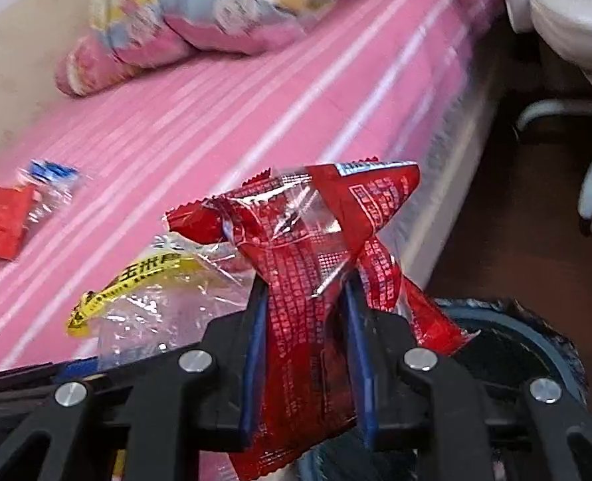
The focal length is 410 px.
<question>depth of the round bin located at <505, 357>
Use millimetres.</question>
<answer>396 millimetres</answer>
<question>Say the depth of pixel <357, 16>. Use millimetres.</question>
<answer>610 millimetres</answer>
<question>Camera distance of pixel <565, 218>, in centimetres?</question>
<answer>74.5 centimetres</answer>
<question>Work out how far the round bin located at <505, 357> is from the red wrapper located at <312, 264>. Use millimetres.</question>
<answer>383 millimetres</answer>
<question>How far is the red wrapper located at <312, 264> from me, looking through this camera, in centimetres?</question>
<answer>11.1 centimetres</answer>
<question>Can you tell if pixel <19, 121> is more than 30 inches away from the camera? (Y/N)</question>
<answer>Y</answer>
